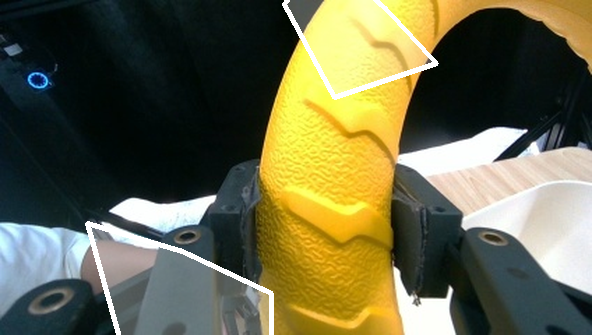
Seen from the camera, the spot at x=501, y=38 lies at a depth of 111 centimetres.
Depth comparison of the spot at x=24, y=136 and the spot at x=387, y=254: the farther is the spot at x=24, y=136.
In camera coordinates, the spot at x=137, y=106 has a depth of 117 centimetres.
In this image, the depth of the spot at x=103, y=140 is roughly 126 centimetres.
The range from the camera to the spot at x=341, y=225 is 8 centimetres.
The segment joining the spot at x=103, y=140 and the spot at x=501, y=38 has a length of 161 centimetres.
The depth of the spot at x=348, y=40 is 8 centimetres.
